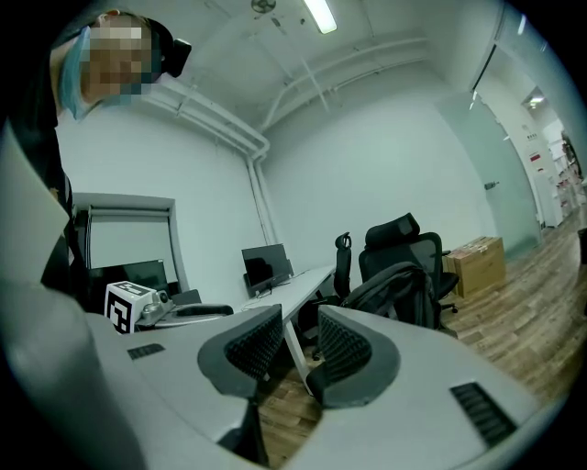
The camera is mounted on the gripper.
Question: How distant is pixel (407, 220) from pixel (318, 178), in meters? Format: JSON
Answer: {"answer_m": 1.57}

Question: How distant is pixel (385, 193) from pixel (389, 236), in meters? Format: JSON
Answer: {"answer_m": 1.18}

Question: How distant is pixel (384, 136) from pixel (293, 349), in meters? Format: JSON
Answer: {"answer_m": 2.73}

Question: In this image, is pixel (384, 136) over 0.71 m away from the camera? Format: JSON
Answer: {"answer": true}

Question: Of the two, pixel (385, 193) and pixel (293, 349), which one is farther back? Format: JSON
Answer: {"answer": "pixel (385, 193)"}

